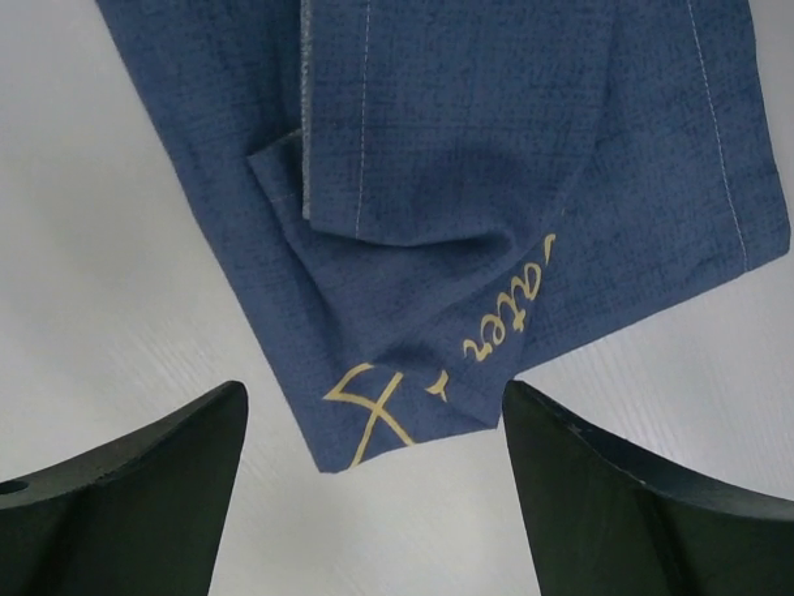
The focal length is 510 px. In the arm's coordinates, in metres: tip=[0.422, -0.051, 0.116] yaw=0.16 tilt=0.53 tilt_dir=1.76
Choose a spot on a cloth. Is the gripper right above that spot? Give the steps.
Cloth: pixel (442, 192)
Spot straight below the gripper: (378, 308)
Gap right in the image ≈ 0.024 m
Gap up in the image ≈ 0.049 m
Image right, in the arm's axes = (cos(yaw), sin(yaw)) = (cos(0.16), sin(0.16)) = (0.987, 0.159)
Image up, in the arm's axes = (-sin(yaw), cos(yaw)) = (-0.159, 0.987)
Move = gap right × image right + gap up × image up = 0.024 × (0.987, 0.159) + 0.049 × (-0.159, 0.987) = (0.016, 0.052) m
Goal = tip + move = (0.422, -0.051) + (0.016, 0.052) = (0.438, 0.001) m
Distance to move = √(0.016² + 0.052²) = 0.054 m
Lined up (within 0.02 m)? 0.054 ≥ 0.02, so no
